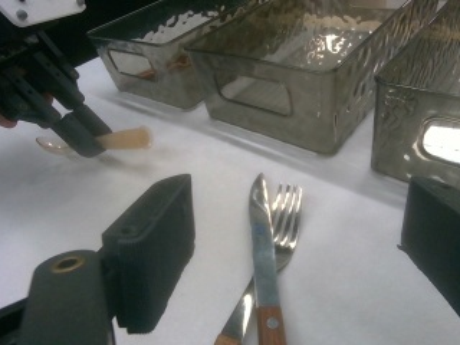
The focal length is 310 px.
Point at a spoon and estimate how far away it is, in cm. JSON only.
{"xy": [130, 140], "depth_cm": 27.9}
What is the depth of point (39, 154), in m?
0.332
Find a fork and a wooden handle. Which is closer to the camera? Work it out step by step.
Fork: pixel (288, 200), depth ≈ 23.0 cm
Wooden handle: pixel (270, 329), depth ≈ 15.9 cm
Depths: 15.9 < 23.0
Answer: wooden handle
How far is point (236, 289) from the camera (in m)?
0.191
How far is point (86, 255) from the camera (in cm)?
6.3
